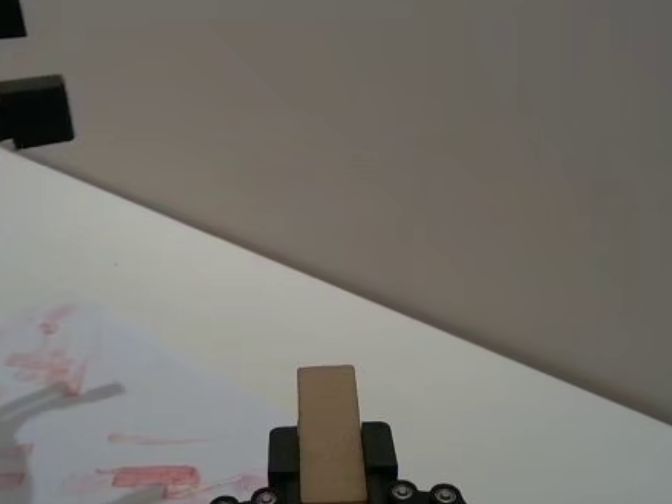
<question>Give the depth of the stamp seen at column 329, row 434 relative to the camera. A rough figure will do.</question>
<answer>The stamp seen at column 329, row 434 sits about 160 mm away.</answer>
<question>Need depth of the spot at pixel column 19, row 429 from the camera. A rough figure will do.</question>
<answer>The spot at pixel column 19, row 429 sits about 309 mm away.</answer>
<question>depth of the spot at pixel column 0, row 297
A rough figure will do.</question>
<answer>Close to 416 mm.</answer>
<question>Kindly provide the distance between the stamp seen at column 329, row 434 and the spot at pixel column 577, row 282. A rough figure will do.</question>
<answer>About 277 mm, straight-line.</answer>
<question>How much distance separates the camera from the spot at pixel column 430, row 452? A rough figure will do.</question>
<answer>I'd say 329 mm.</answer>
